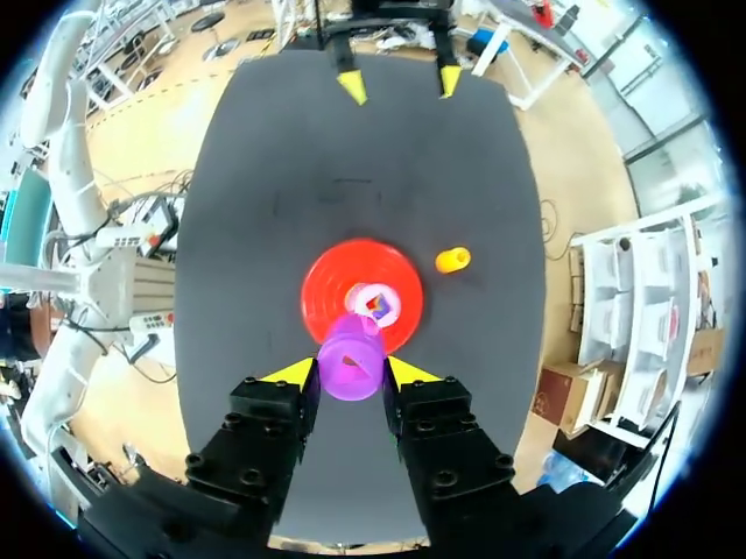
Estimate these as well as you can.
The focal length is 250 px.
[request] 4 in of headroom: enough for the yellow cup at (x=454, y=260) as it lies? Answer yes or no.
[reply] yes
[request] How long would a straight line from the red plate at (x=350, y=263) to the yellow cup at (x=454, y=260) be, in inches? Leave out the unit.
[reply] 5.6
